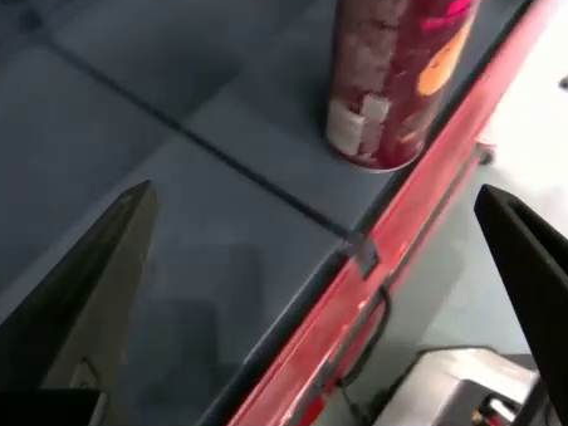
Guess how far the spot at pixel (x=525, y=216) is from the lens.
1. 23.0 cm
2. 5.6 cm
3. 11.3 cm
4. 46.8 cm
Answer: 3.
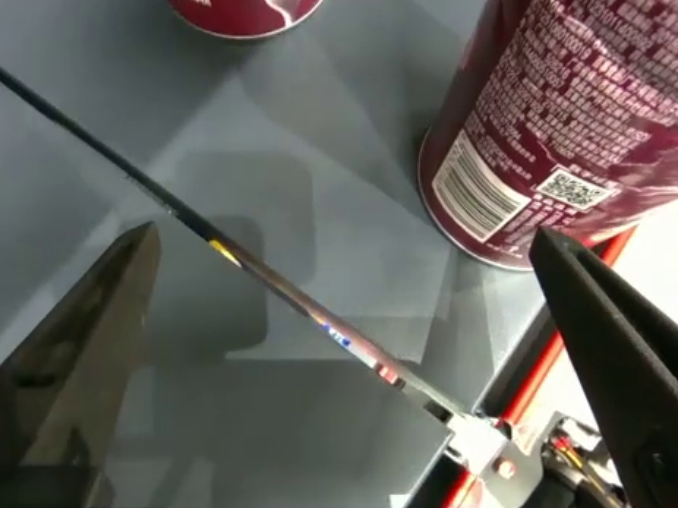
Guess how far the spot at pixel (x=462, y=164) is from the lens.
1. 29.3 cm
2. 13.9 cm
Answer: 2.
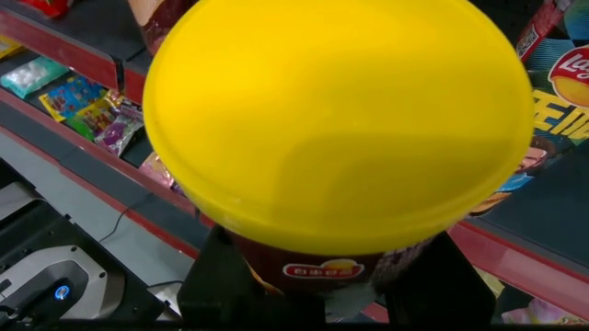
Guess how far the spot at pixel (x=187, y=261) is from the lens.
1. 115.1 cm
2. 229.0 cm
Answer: 1.
